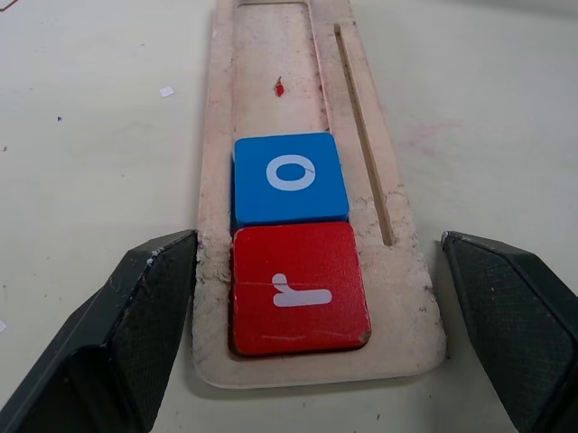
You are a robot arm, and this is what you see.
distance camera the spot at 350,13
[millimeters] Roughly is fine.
~147 mm.
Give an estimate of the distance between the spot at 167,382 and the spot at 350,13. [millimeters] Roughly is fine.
~151 mm.
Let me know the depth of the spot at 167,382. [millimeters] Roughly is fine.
~78 mm.
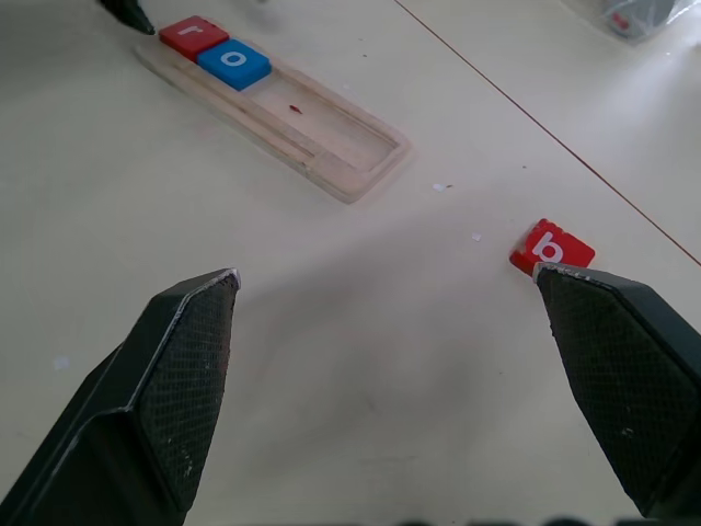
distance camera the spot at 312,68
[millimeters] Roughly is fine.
~281 mm.
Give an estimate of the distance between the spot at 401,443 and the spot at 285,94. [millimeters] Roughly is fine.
~206 mm.
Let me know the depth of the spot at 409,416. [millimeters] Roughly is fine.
~159 mm.
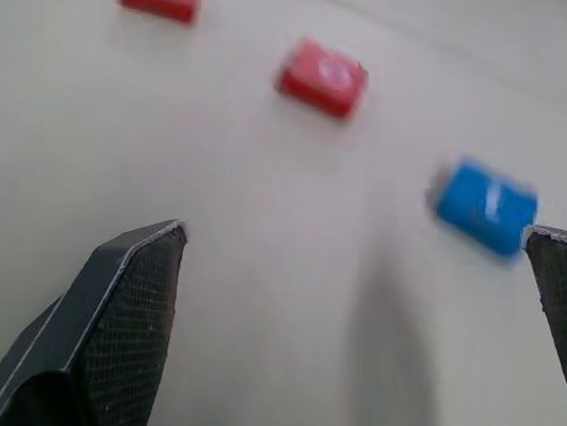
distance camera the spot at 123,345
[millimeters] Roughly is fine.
~70 mm.
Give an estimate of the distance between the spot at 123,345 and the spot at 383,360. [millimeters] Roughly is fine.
~74 mm.
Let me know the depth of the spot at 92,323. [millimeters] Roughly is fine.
~62 mm.
